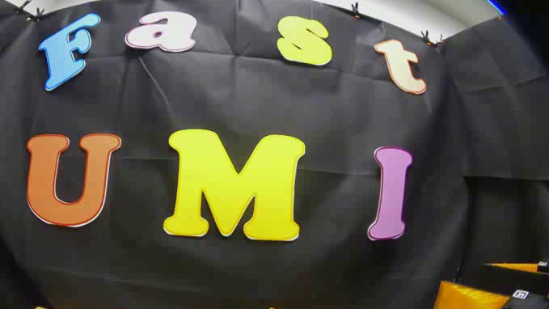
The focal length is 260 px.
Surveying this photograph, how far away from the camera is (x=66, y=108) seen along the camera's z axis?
0.530 metres

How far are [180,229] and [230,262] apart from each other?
14.9 centimetres

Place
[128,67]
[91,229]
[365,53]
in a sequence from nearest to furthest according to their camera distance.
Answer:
[91,229], [128,67], [365,53]

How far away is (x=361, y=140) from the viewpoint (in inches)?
28.52

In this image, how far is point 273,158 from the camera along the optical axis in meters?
0.631

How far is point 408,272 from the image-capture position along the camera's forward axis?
68.6 cm

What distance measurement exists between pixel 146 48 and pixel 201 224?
22.77 inches

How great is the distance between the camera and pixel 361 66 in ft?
2.645

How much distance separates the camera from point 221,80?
0.649 m

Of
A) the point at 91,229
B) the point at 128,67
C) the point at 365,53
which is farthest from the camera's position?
the point at 365,53

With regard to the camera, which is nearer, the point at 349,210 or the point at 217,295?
the point at 217,295

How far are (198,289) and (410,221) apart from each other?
67.0 centimetres

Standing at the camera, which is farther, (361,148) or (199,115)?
(361,148)

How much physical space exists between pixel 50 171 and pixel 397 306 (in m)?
1.167

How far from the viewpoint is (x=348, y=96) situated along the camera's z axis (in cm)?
75.4

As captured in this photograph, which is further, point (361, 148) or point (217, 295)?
point (361, 148)

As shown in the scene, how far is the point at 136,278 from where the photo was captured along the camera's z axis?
1.565ft

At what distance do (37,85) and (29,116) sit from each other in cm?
12.6

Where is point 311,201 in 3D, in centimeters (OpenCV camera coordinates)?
(9.6, 13.0, 63.3)

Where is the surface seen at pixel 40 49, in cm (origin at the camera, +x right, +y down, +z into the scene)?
(-71.7, -47.9, 53.1)

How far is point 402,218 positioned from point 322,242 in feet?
0.961

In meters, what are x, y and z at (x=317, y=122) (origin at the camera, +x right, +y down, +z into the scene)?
(0.119, -0.101, 0.695)

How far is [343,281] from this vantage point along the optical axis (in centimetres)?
61.7
